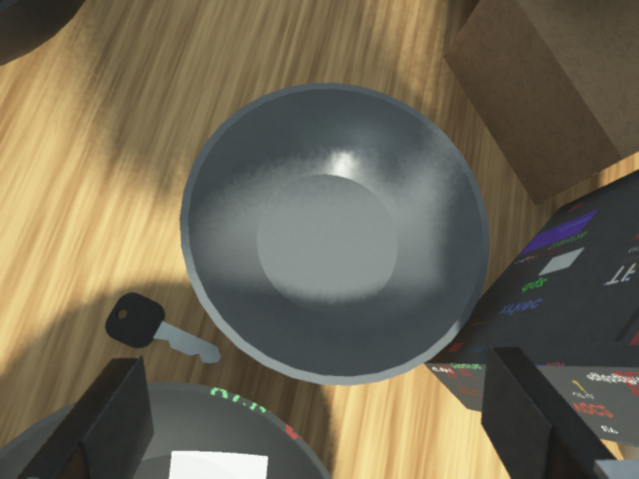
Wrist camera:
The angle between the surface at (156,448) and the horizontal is 33°.
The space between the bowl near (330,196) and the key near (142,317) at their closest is 2.1 centimeters.
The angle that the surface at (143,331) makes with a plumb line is 90°.
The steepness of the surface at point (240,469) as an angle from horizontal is 33°.
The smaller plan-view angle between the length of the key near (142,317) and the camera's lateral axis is 24°.
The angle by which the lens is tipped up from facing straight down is 18°.
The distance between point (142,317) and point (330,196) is 9.5 centimeters.
